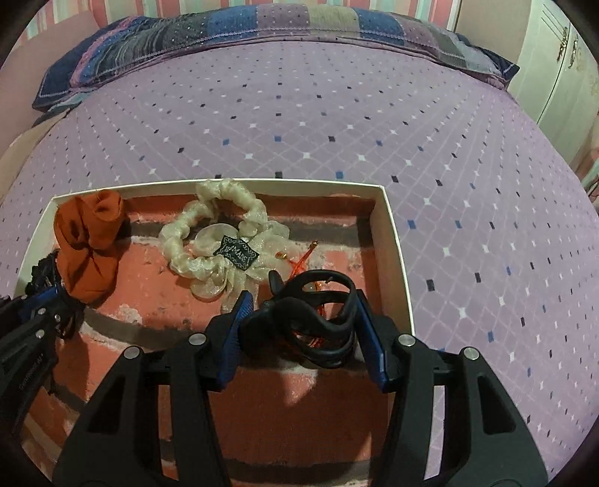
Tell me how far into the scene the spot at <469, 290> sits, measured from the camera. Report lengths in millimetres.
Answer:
around 142 millimetres
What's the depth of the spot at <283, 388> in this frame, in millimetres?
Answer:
around 109 millimetres
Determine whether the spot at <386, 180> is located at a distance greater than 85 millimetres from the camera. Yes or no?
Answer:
yes
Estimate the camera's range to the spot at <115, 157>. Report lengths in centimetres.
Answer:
around 21.8 centimetres
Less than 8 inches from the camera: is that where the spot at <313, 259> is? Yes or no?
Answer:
yes
